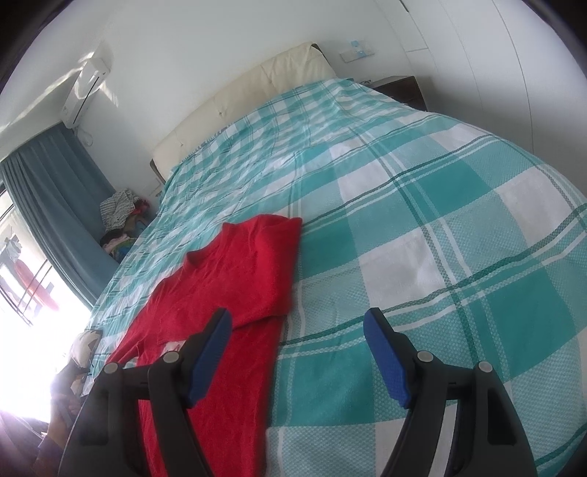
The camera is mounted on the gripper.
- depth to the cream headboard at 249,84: 47.2 in.
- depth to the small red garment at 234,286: 12.1 in.
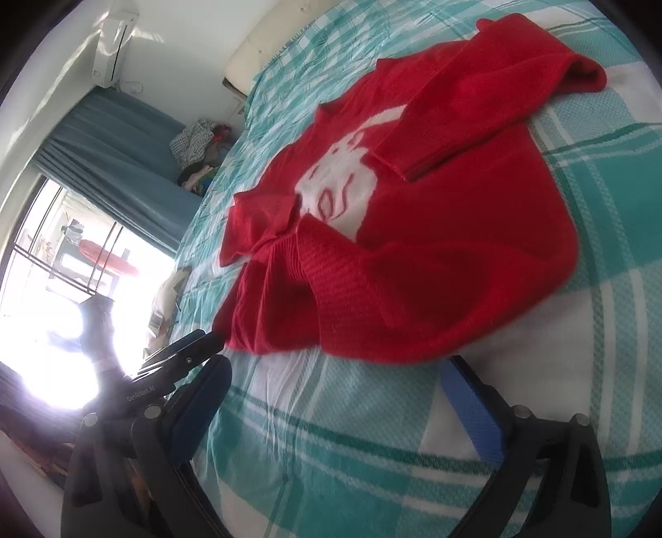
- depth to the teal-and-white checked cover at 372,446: 4.3 in.
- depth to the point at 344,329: 5.2 in.
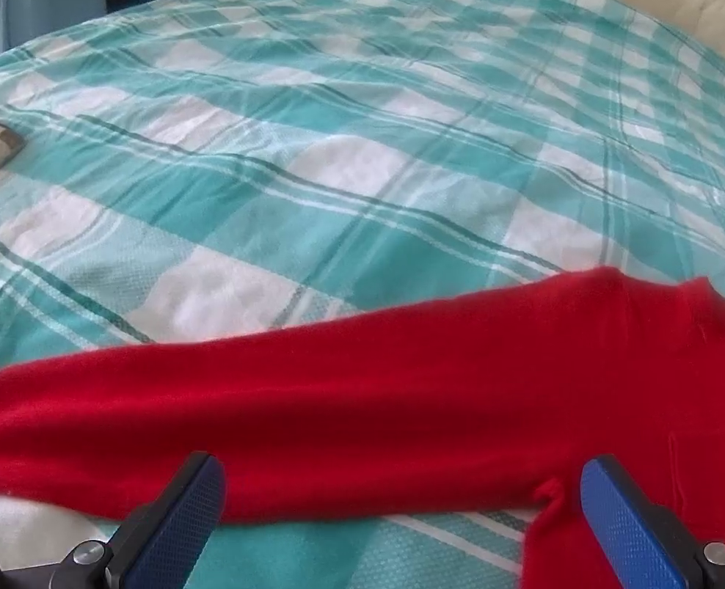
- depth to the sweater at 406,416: 7.9 in.
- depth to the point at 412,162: 14.0 in.
